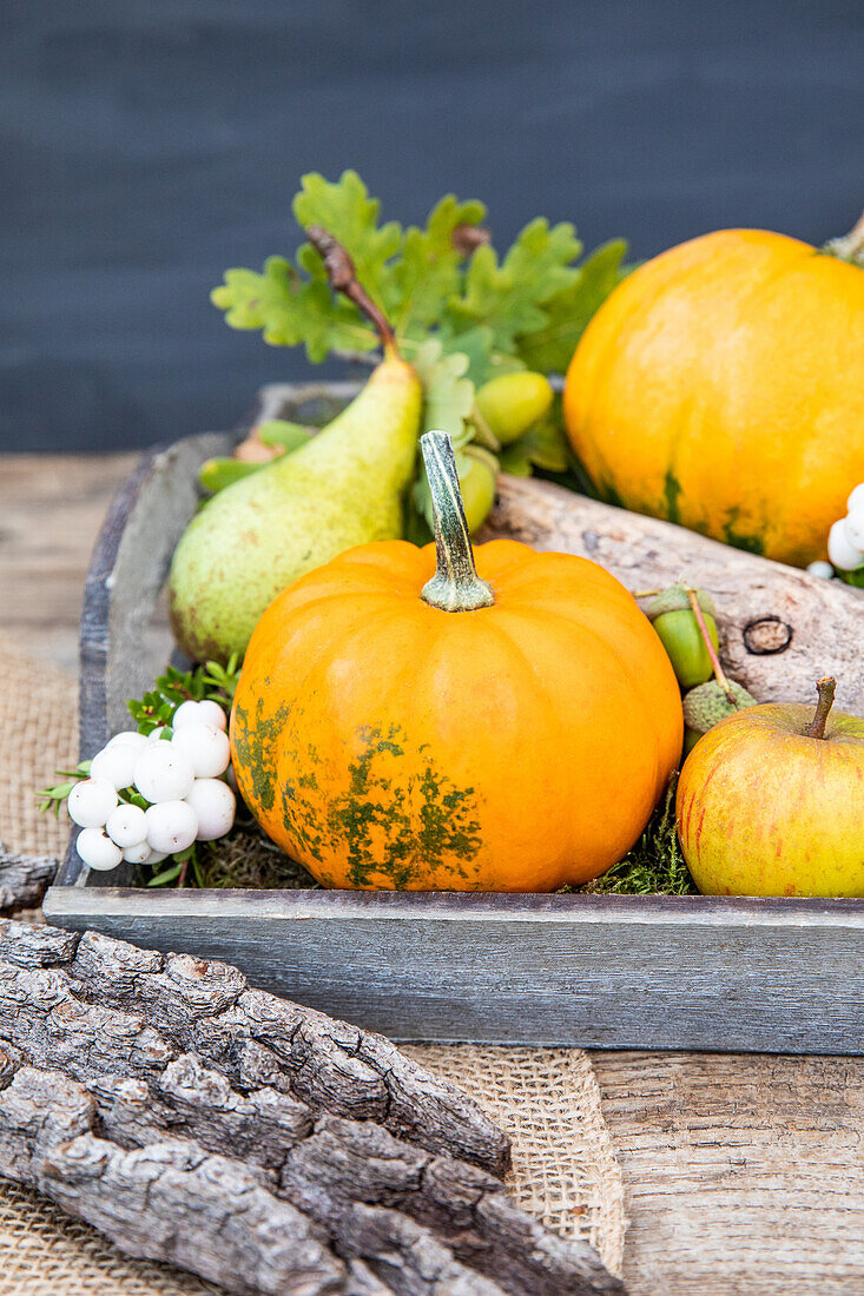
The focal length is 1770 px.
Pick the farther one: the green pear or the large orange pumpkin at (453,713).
The green pear.
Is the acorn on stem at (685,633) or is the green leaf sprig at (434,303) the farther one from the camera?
The green leaf sprig.
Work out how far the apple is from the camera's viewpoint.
48.2cm.
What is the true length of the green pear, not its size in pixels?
12.0cm.
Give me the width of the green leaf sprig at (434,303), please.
12.8cm.
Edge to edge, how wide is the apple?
6.6cm.
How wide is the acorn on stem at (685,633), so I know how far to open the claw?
1.8cm.
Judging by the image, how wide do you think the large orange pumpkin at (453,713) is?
12.7cm.
